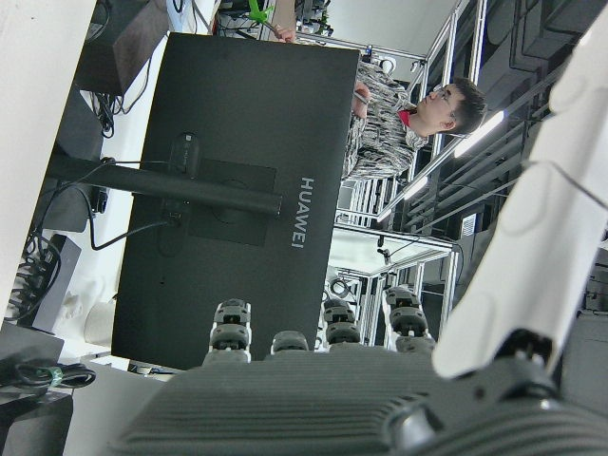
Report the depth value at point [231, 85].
68.8cm
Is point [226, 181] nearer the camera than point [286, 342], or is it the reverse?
point [286, 342]
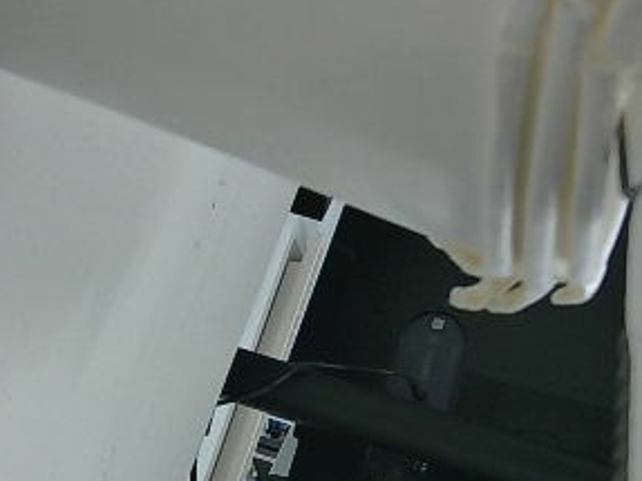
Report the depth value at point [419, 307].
73.2cm
